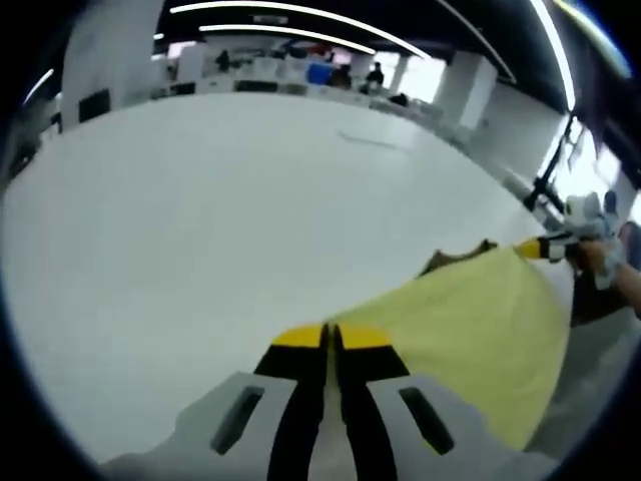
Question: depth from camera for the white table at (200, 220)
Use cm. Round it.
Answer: ~16 centimetres

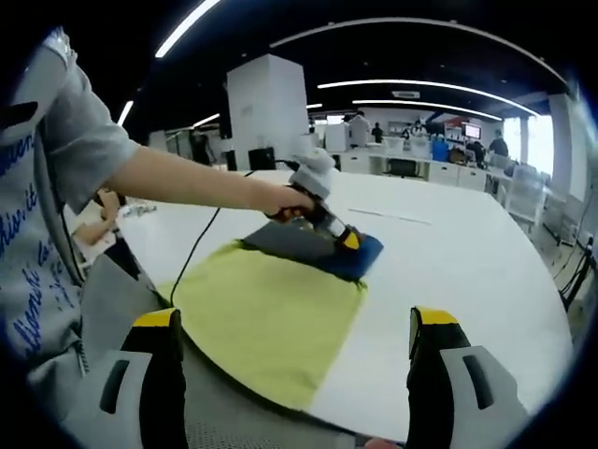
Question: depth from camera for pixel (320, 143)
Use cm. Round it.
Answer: ~272 centimetres

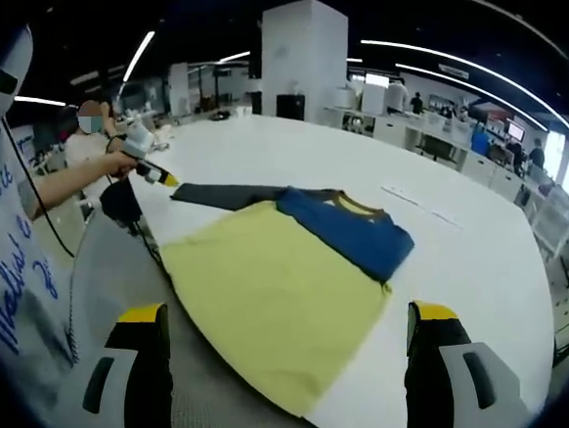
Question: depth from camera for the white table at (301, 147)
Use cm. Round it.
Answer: ~87 centimetres

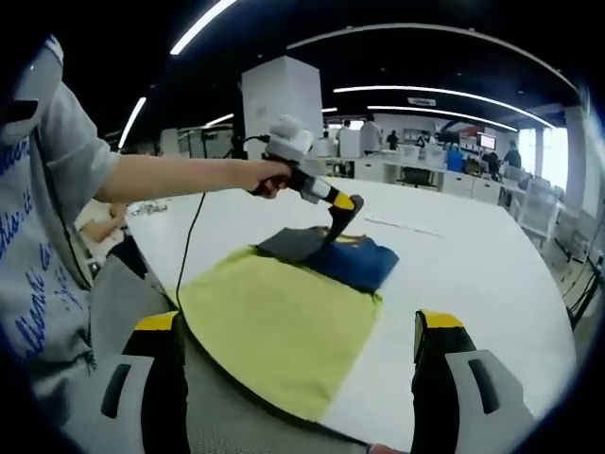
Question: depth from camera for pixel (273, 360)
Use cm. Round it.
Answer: ~23 centimetres

